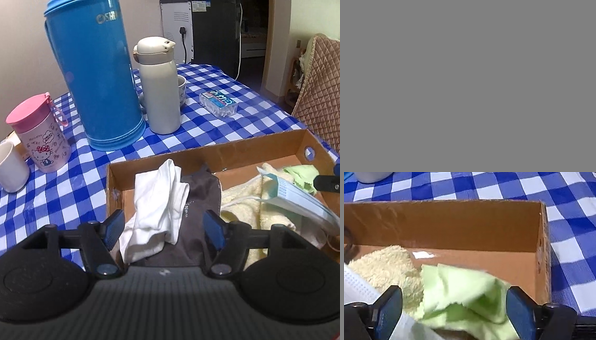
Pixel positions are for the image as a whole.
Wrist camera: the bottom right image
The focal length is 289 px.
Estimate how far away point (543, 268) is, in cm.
19.9
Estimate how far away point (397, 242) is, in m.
0.296
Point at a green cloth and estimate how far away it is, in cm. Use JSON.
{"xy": [466, 303], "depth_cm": 19.3}
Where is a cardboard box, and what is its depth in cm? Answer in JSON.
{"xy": [417, 222], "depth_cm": 27.1}
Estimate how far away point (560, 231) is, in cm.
28.9
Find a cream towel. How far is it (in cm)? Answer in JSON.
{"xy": [386, 265], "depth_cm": 21.0}
